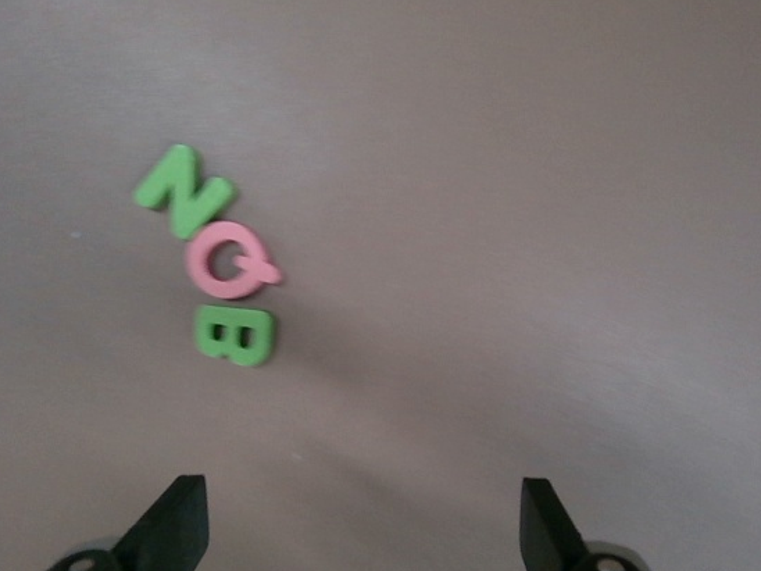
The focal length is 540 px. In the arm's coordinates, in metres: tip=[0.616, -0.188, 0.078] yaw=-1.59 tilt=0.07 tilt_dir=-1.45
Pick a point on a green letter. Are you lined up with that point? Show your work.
Green letter: pixel (172, 179)
Going straight down, the gripper lands at: (362, 427)
Offset right in the picture ≈ -0.077 m
Offset up in the picture ≈ 0.111 m
Picture right, in the arm's axes = (cos(yaw), sin(yaw)) = (cos(-1.59), sin(-1.59)) = (-0.019, -1.000)
Picture up, in the arm's axes = (-sin(yaw), cos(yaw)) = (1.000, -0.019)
Move = offset right · picture right + offset up · picture up = -0.077 · (-0.019, -1.000) + 0.111 · (1.000, -0.019) = (0.112, 0.075) m
Target = tip + move = (0.616, -0.188) + (0.112, 0.075) = (0.728, -0.113) m
Length of the move = √(0.112² + 0.075²) = 0.135 m
Lined up (within 0.02 m)? 0.135 ≥ 0.02, so no
